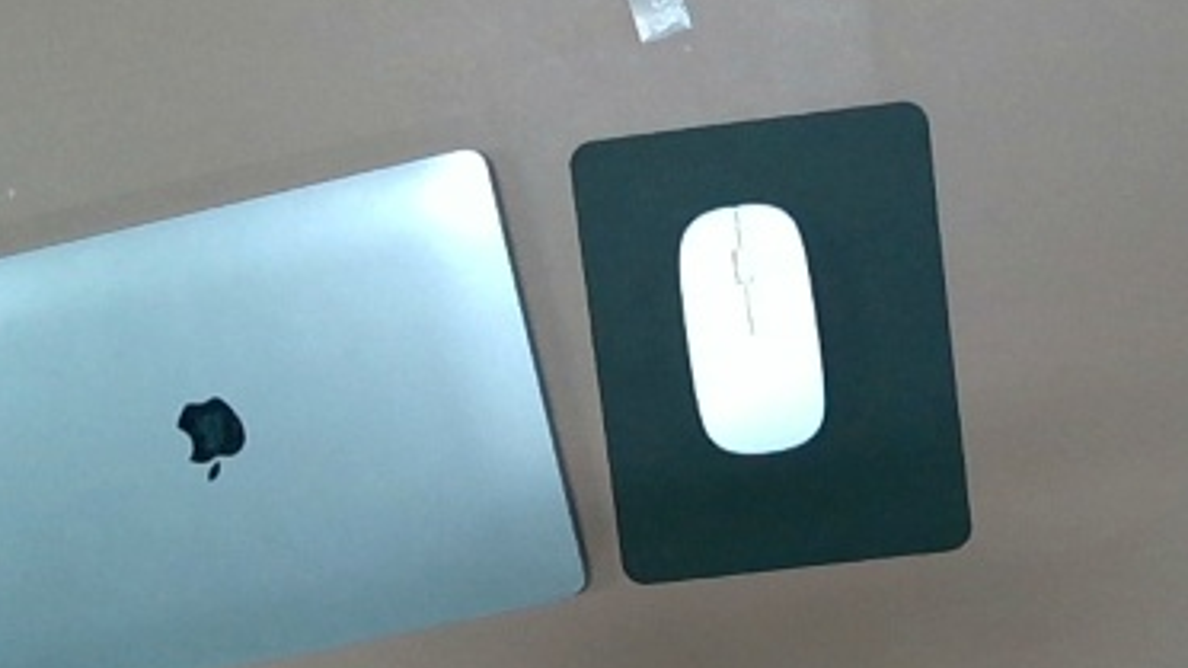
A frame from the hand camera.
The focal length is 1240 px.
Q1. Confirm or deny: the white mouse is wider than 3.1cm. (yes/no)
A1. Yes.

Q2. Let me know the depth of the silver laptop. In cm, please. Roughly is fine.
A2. 58cm.

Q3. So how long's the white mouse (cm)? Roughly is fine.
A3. 11cm.

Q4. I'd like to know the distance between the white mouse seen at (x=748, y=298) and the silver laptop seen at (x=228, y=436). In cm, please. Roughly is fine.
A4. 25cm.

